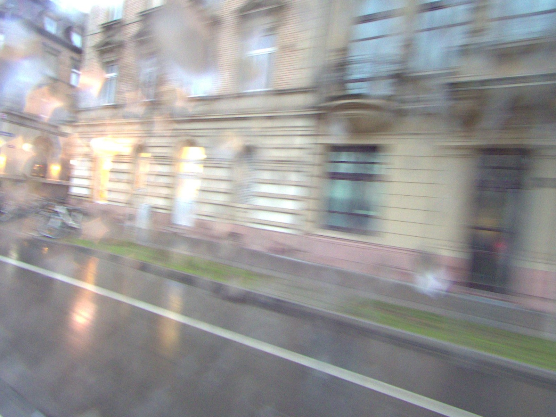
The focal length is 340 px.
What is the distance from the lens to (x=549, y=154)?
7.53 metres

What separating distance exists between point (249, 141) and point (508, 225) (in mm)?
7991

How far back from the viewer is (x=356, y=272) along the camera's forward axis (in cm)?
953

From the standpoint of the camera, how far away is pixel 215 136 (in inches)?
509

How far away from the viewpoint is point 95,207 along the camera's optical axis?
16.5 meters

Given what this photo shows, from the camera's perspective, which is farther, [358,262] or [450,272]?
[358,262]

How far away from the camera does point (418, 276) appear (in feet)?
28.7

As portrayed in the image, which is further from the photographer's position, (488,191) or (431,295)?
(488,191)

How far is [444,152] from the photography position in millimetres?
8740

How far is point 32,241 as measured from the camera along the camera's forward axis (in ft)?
31.8

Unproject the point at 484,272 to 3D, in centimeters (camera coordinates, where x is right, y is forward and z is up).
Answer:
(511, 856, -153)

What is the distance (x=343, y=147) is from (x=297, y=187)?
1867mm

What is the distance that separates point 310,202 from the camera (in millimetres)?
10600

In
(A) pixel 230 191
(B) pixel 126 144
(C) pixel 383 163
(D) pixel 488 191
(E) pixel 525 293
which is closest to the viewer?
(E) pixel 525 293

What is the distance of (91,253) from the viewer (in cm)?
891

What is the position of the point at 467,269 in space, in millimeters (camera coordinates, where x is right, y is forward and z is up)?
(4783, 8719, -1490)

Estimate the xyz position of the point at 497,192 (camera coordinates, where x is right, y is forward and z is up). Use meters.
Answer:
(5.39, 8.55, 0.38)

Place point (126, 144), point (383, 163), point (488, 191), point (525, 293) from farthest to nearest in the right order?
point (126, 144) → point (383, 163) → point (488, 191) → point (525, 293)

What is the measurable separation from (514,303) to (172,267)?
7.78m

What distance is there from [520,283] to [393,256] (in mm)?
2855

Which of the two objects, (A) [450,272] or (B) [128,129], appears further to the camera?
(B) [128,129]

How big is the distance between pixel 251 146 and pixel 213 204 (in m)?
2.51

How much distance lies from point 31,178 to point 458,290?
1256 inches
